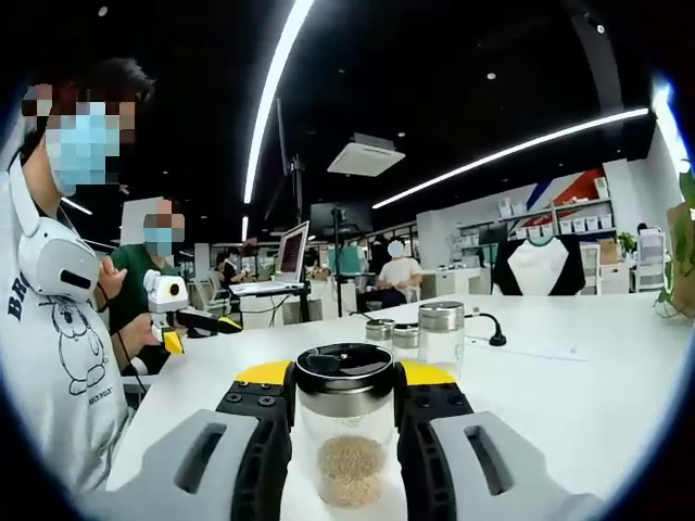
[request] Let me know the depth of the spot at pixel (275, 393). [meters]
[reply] 0.072
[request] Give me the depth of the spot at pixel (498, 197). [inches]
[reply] 173.3
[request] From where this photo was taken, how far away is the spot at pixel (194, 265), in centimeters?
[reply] 501.9
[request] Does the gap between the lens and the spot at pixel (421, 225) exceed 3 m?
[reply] yes
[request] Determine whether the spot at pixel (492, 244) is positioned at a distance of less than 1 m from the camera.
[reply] no
